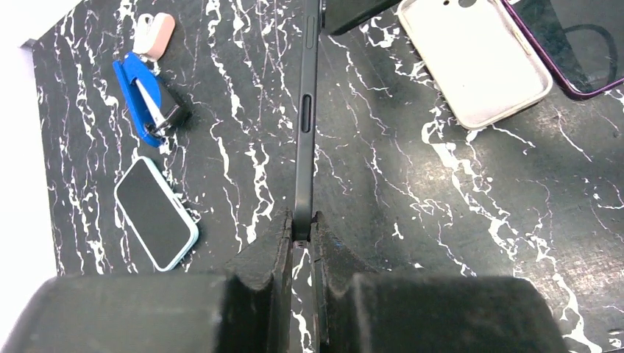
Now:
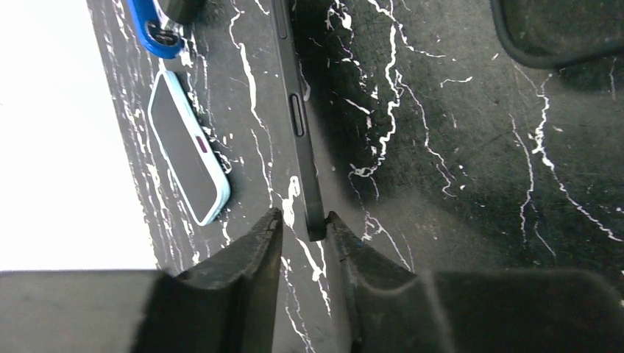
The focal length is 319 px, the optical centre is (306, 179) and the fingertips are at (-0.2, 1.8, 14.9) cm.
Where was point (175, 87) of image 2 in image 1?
[152, 167]
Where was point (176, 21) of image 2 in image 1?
[170, 123]
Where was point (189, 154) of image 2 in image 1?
[163, 213]
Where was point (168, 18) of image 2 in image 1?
[164, 121]
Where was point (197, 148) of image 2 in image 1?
[173, 205]
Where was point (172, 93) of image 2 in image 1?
[151, 171]
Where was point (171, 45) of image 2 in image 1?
[158, 139]
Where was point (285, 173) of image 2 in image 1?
[250, 209]
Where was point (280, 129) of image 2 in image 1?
[247, 183]
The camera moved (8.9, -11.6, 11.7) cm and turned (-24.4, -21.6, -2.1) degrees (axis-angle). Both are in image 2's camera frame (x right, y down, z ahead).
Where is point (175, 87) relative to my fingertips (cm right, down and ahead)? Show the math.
In image 1: (152, 167)
Lens distortion: small
Corrected for the turn = (152, 167) rotated by (24.4, 21.6, 2.1) degrees = (278, 24)
Disparity in x = 278 - 175 = 103 px
Pixels from centre = 278 - 306 = -28 px
Depth = (focal length * move right - pixels from centre * move ahead) / disparity = (319 * 8.9 - (-28) * 11.7) / 103 = (2839.1 - (-327.6)) / 103 = 3166.7 / 103 = 30.7 cm
Right of the camera = (x - centre x) * depth / focal length = (175 - 306) * 30.7 / 319 = -12.6 cm
Down from the camera = (y - centre y) * depth / focal length = (87 - 179) * 30.7 / 319 = -8.9 cm
From the fingertips = (right, down, depth) - fingertips = (-12.6, -8.9, 30.7) - (-0.2, 1.8, 14.9) = (-12.4, -10.7, 15.8) cm
Between the fingers? no
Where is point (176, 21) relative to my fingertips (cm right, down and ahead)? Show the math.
In image 1: (170, 123)
Lens distortion: small
Corrected for the turn = (170, 123) rotated by (24.4, 21.6, 2.1) degrees = (292, -31)
Disparity in x = 292 - 176 = 116 px
Pixels from centre = 292 - 306 = -14 px
Depth = (focal length * move right - pixels from centre * move ahead) / disparity = (319 * 8.9 - (-14) * 11.7) / 116 = (2839.1 - (-163.8)) / 116 = 3002.9 / 116 = 25.9 cm
Right of the camera ≈ -10.6 cm
Down from the camera ≈ -13.0 cm
From the fingertips = (right, down, depth) - fingertips = (-10.6, -13.0, 25.9) - (-0.2, 1.8, 14.9) = (-10.4, -14.8, 11.0) cm
Between the fingers? no
